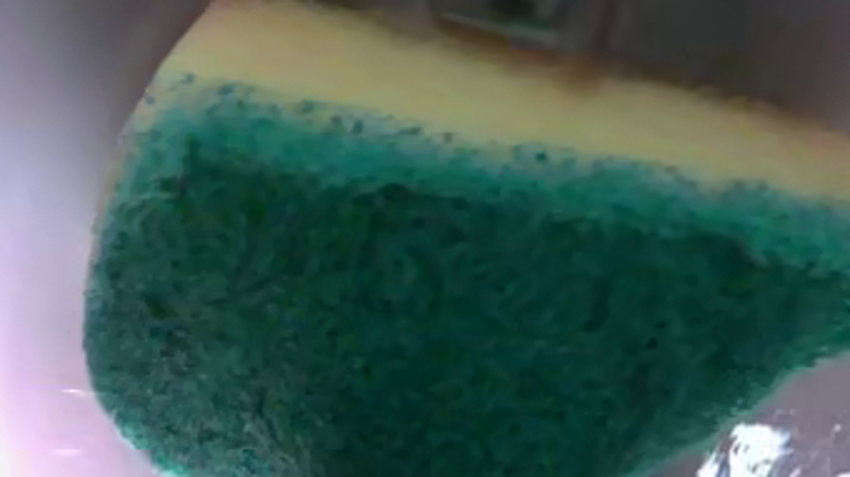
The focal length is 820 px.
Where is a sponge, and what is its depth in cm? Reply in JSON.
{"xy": [476, 258], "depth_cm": 6.4}
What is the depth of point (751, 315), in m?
0.07
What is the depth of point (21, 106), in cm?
8.3
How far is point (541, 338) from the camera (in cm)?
6.8
